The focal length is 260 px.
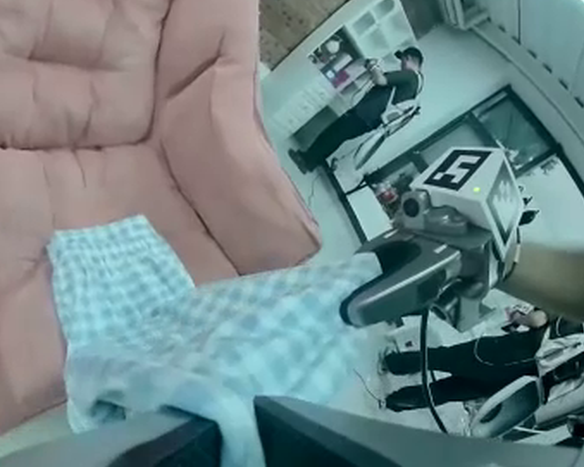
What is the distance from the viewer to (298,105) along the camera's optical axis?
2710 millimetres

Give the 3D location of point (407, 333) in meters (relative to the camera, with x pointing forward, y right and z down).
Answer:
(2.329, 1.120, 0.912)

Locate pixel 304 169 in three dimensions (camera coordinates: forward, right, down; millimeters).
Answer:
(2874, 139, -697)

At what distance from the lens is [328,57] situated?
8.844ft

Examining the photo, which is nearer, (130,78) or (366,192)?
(130,78)

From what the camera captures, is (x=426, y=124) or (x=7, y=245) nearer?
(x=7, y=245)

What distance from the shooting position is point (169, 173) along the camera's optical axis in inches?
18.28

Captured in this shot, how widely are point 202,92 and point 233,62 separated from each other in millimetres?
90

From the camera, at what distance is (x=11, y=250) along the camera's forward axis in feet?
0.649

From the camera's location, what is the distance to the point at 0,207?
202 mm

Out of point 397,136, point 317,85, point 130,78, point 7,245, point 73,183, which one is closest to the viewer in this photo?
point 7,245

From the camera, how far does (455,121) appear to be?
2868mm

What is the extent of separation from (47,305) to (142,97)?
0.422 meters

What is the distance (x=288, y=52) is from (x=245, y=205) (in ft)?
10.044

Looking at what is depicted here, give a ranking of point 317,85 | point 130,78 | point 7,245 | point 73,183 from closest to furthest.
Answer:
1. point 7,245
2. point 73,183
3. point 130,78
4. point 317,85

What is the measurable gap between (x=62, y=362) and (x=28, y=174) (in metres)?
0.284

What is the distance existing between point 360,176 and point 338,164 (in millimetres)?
344

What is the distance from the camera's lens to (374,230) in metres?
3.156

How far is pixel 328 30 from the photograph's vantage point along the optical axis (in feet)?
8.156

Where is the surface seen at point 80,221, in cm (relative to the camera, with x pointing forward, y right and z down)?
(32.1, -32.2, -2.7)

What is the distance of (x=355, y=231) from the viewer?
3.259 meters

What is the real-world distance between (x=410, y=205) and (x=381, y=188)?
10.782ft

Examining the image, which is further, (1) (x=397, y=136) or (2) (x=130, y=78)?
(1) (x=397, y=136)
